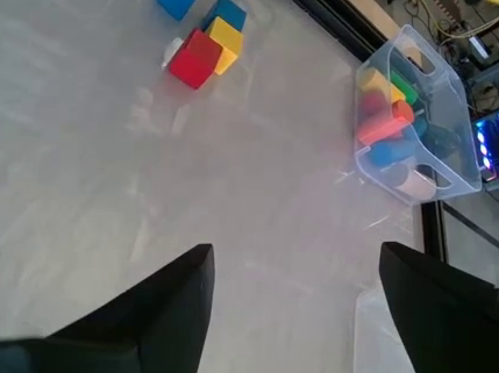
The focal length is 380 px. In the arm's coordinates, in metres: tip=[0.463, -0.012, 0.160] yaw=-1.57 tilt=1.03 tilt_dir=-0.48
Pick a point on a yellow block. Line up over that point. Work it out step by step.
Yellow block: pixel (221, 31)
Going straight down, the gripper lands at: (116, 336)
Offset right in the picture ~ 0.027 m
Offset up in the picture ~ 0.246 m
Picture right, in the arm's axes = (cos(yaw), sin(yaw)) = (cos(-1.57), sin(-1.57)) = (0.001, -1.000)
Picture up, in the arm's axes = (-sin(yaw), cos(yaw)) = (1.000, 0.001)
Move = offset right * picture right + offset up * picture up = 0.027 * (0.001, -1.000) + 0.246 * (1.000, 0.001) = (0.246, -0.027) m
Target = tip + move = (0.463, -0.012) + (0.246, -0.027) = (0.709, -0.039) m
Length of the move = sqrt(0.246**2 + (-0.027)**2) = 0.247 m
Lined up to begin with (within 0.02 m)? 0.247 >= 0.02, so no
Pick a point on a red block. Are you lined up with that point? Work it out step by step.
Red block: pixel (192, 63)
Going straight down, the gripper lands at: (116, 336)
Offset right in the picture ~ 0.010 m
Offset up in the picture ~ 0.206 m
Picture right, in the arm's axes = (cos(yaw), sin(yaw)) = (cos(-1.57), sin(-1.57)) = (0.001, -1.000)
Picture up, in the arm's axes = (-sin(yaw), cos(yaw)) = (1.000, 0.001)
Move = offset right * picture right + offset up * picture up = 0.010 * (0.001, -1.000) + 0.206 * (1.000, 0.001) = (0.206, -0.010) m
Target = tip + move = (0.463, -0.012) + (0.206, -0.010) = (0.669, -0.022) m
Length of the move = sqrt(0.206**2 + (-0.010)**2) = 0.206 m
Lined up (within 0.02 m)? 0.206 >= 0.02, so no
